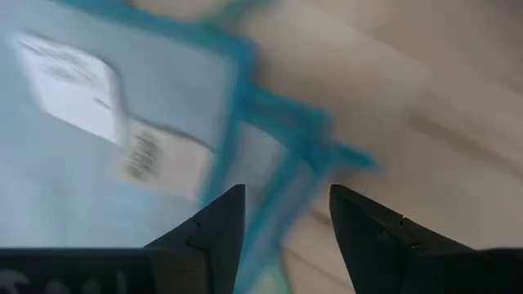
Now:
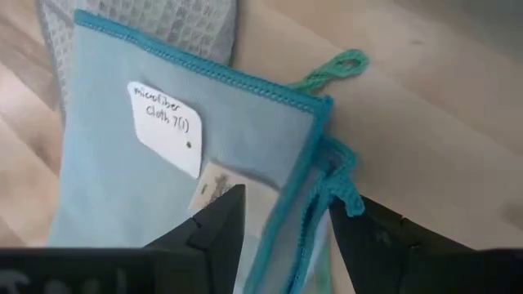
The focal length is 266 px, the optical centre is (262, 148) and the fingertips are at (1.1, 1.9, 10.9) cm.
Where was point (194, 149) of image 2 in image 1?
[111, 107]
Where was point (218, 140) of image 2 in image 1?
[135, 94]
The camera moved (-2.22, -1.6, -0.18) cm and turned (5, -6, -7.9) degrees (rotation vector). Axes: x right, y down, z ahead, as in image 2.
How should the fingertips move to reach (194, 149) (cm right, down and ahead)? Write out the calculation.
Match in image 1: (111, 107)
Lens distortion: small
With the camera's turn undone = (111, 107) rotated by (-5, 6, 7.9) degrees = (152, 115)
Disparity in x = 152 - 194 = -42 px
Pixels from centre = 152 - 262 = -110 px
Depth = (focal length * move right - pixels from centre * move ahead) / disparity = (266 * (-2.22) - (-110) * (-0.18)) / (-42) = (-590.52 - 19.8) / (-42) = -610.32 / (-42) = 14.5 cm
Right of the camera = (x - centre x) * depth / focal length = (194 - 262) * 14.5 / 266 = -3.7 cm
Down from the camera = (y - centre y) * depth / focal length = (149 - 148) * 14.5 / 266 = 0.1 cm
Offset = (right, down, depth) - fingertips = (-3.7, 0.1, 14.5) - (1.1, 1.9, 10.9) = (-4.8, -1.8, 3.6) cm
Between the fingers? no
